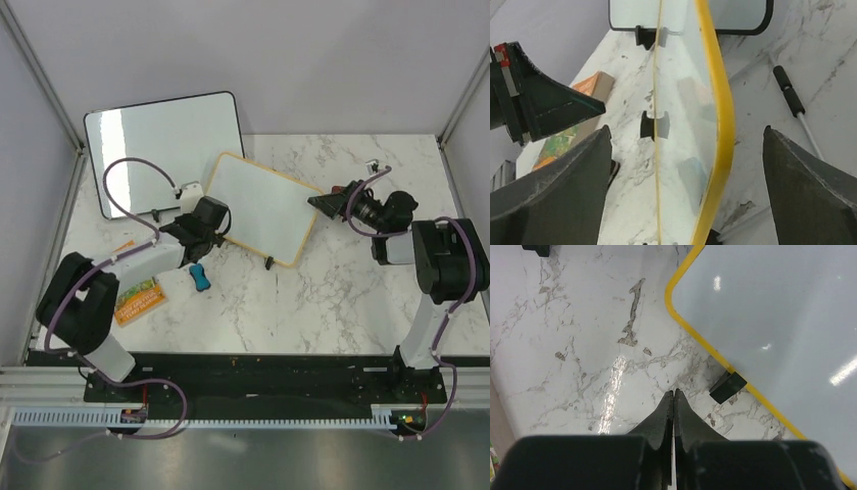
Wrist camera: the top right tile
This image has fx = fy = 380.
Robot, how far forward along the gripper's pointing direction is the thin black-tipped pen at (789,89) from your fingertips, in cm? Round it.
12 centimetres
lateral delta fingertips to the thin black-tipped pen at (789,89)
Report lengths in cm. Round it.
right by 8 centimetres
